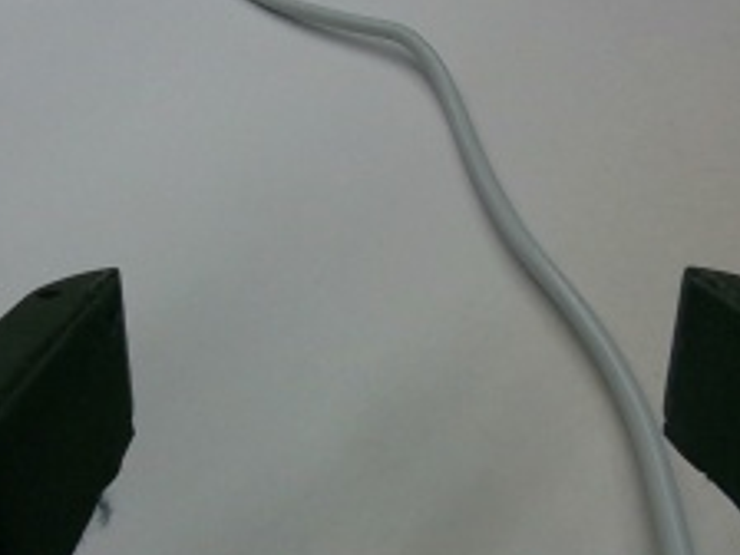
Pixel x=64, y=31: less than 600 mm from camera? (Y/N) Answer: Y
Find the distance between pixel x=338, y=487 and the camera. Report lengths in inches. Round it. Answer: Approx. 7 in
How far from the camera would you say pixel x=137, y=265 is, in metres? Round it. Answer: Approx. 0.23 m
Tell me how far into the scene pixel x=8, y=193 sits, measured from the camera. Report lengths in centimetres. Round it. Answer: Approx. 25 cm
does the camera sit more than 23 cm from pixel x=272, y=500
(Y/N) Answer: N
